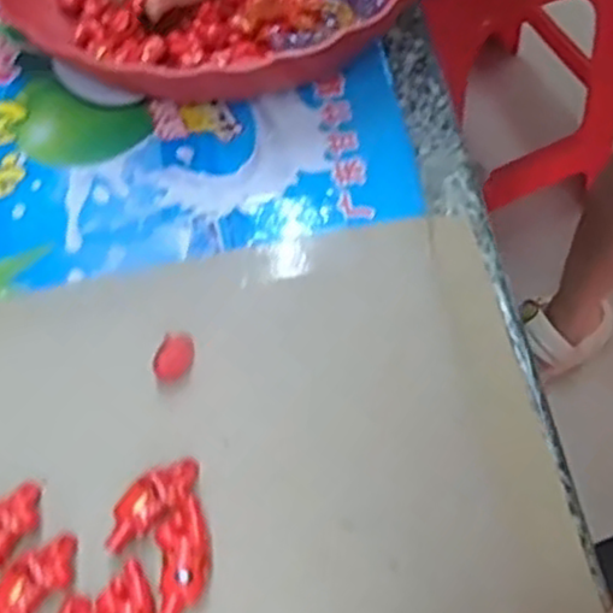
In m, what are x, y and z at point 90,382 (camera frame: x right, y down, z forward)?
(-0.089, 0.031, 0.357)

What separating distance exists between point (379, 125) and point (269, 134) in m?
0.055

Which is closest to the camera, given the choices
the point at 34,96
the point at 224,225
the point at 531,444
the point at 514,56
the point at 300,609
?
the point at 300,609

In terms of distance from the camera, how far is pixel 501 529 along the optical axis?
1.039 ft

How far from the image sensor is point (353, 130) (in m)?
0.412

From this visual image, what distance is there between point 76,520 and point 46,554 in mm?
18

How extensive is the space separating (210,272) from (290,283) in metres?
0.037

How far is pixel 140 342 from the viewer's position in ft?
1.192

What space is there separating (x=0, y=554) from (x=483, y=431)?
0.615 feet

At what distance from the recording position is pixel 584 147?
112.5cm

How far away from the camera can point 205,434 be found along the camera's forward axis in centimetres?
34.1

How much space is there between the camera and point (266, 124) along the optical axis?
41.4 cm

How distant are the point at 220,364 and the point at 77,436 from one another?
0.209ft

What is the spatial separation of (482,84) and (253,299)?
3.652 ft

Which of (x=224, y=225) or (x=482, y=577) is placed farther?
(x=224, y=225)

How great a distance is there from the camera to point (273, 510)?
12.73 inches

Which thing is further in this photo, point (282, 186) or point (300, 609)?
point (282, 186)

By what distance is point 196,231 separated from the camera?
38.9 cm

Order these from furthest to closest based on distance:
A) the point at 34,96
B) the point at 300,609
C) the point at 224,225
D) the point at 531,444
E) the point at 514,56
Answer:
the point at 514,56 → the point at 34,96 → the point at 224,225 → the point at 531,444 → the point at 300,609

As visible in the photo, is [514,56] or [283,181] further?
[514,56]

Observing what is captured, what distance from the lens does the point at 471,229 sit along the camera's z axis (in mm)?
386

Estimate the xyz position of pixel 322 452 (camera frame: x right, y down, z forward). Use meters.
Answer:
(0.006, 0.057, 0.333)

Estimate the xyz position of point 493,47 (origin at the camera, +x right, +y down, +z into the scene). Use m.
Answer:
(0.314, -0.436, 1.383)
